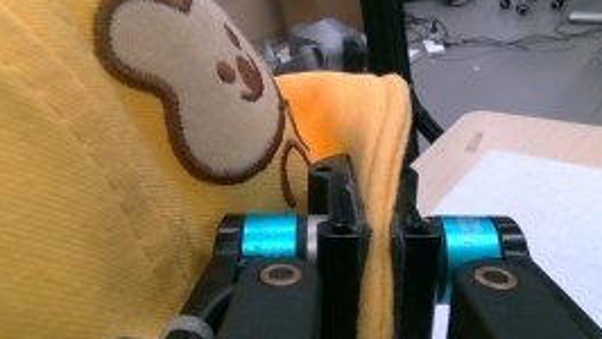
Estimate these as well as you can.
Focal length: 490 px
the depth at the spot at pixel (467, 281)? 7.0 centimeters.
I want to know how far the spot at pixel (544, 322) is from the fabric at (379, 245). 3.1 centimeters.
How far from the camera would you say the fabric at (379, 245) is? 8.6 centimeters.
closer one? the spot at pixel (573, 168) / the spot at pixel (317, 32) The spot at pixel (573, 168).
